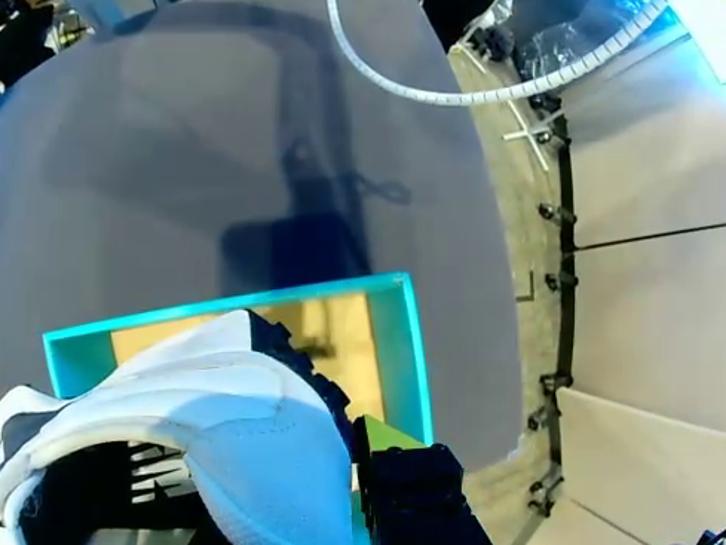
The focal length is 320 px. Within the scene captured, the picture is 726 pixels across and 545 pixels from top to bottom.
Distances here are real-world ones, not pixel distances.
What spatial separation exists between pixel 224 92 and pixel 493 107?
155.7cm

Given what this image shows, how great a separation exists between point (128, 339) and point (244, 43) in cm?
49.5

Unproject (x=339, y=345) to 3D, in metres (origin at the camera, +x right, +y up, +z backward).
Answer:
(-0.029, -0.091, -0.385)

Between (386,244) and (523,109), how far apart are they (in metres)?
1.727

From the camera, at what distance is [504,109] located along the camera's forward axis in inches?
58.19

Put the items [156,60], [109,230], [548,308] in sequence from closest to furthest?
[109,230] → [156,60] → [548,308]

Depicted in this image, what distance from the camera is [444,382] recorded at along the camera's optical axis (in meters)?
0.418

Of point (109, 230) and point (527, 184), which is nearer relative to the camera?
point (109, 230)

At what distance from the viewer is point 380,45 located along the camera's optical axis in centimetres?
45.3

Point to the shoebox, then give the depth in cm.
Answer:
[400, 357], 30.7 cm

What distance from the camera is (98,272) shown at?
0.324 meters

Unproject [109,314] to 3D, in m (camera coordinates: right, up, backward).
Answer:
(-0.345, -0.050, -0.323)

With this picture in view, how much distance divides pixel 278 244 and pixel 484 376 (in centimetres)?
35.3

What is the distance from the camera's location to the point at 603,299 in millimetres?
1131

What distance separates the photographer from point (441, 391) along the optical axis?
416 mm

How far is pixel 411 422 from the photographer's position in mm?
292

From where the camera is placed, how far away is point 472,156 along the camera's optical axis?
46.4 cm

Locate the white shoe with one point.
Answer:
(217, 446)
